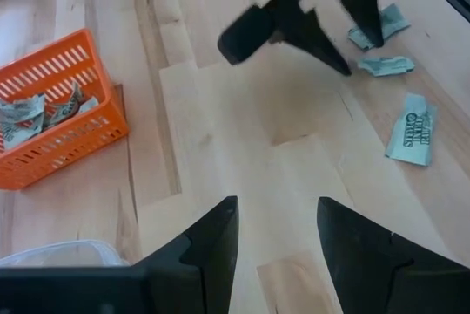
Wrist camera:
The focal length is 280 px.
Operator: Based on the image, should the gripper go left or right to retreat from the flat packet?
Robot: left
Operator: Which direction, right or left, gets the flat packet over to the basket near column 47, row 118?
Robot: left
Operator: Would the fingertips overshoot the level of the flat packet were the gripper moved 33 centimeters forward along its axis? (yes/no)
Robot: yes
